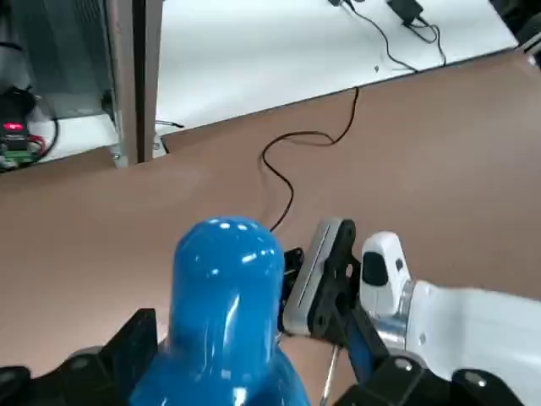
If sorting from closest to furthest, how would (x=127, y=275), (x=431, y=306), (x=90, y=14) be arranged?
(x=431, y=306) → (x=127, y=275) → (x=90, y=14)

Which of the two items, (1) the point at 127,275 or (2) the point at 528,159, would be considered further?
(2) the point at 528,159

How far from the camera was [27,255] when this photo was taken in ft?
1.325

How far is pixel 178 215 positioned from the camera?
1.592 feet

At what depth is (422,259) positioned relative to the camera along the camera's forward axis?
611mm

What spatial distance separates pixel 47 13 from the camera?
474 millimetres

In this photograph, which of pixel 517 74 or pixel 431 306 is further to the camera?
pixel 517 74

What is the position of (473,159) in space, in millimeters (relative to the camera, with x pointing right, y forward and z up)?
(472, 761, 112)

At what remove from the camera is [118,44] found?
273mm

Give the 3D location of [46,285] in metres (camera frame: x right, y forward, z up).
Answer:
(-0.277, 0.400, -0.096)

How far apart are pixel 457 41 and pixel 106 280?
41.70 inches

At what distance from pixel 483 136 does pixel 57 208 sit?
90.5 centimetres

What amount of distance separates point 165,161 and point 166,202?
2.68 inches

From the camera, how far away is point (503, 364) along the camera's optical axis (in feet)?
0.790

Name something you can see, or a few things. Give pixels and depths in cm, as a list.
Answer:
- blue lampshade (226, 288): 13.2 cm

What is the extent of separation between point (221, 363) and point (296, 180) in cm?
46.2

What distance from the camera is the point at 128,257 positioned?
44.2 cm

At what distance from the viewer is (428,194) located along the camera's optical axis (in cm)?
67.3
